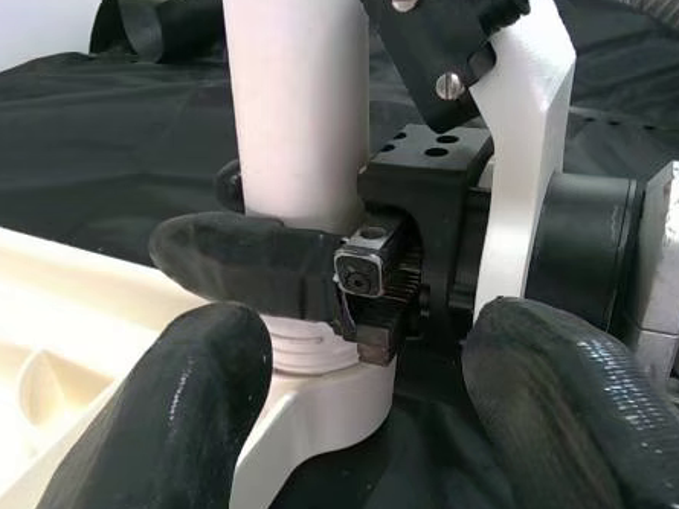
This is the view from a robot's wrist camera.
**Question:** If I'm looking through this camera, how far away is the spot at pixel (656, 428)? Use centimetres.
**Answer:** It's 6.2 cm away.

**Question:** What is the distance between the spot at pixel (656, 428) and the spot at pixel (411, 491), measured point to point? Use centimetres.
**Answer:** Estimated: 15.5 cm.

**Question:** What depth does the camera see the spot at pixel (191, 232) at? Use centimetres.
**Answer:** Around 17.7 cm.

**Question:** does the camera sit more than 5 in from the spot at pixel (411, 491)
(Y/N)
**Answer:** Y

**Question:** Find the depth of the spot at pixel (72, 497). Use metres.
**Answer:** 0.056 m from the camera.

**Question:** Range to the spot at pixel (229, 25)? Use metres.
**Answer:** Depth: 0.164 m.

